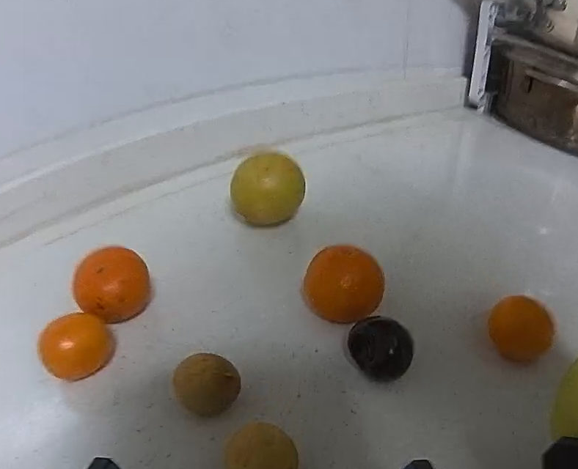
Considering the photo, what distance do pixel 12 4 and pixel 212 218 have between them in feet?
0.722

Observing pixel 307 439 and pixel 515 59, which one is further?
pixel 515 59

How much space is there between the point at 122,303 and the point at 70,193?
0.154m

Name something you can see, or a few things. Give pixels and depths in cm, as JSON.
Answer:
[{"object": "metal pot", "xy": [562, 103], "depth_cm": 47.4}, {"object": "dark plum", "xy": [380, 347], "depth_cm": 18.4}, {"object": "brown kiwi", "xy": [260, 462], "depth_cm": 13.7}, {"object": "yellow-green fruit", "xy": [268, 188], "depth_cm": 28.3}]

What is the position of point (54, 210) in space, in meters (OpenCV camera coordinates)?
(-0.178, -0.026, 0.316)

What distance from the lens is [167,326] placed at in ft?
0.729

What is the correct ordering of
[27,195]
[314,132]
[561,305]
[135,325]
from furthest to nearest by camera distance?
[314,132] > [27,195] > [561,305] > [135,325]

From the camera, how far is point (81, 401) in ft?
0.588

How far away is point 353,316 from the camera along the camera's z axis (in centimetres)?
21.6

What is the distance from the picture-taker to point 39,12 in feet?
0.850

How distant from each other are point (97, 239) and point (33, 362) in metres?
0.114

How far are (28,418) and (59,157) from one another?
0.699ft

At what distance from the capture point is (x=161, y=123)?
0.358 metres

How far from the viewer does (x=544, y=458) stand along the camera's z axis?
0.343 ft

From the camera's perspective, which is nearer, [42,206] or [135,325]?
[135,325]

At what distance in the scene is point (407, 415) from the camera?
0.582 ft

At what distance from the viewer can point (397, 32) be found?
0.488 meters

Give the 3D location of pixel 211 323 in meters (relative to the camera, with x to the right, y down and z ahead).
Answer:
(-0.040, 0.045, 0.225)
